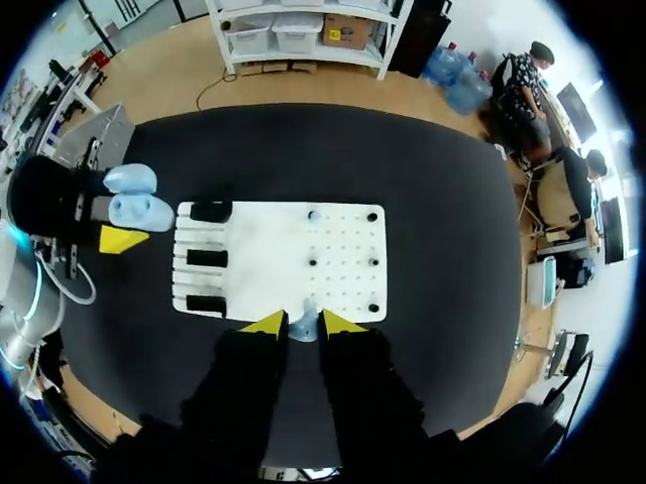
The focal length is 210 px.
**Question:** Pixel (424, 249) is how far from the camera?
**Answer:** Roughly 285mm.

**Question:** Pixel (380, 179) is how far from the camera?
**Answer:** Roughly 300mm.

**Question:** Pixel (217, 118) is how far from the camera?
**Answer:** Roughly 310mm.

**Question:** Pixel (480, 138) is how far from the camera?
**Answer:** Roughly 1200mm.

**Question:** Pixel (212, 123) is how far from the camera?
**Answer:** Roughly 308mm.

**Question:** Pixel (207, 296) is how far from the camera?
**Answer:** Roughly 242mm.

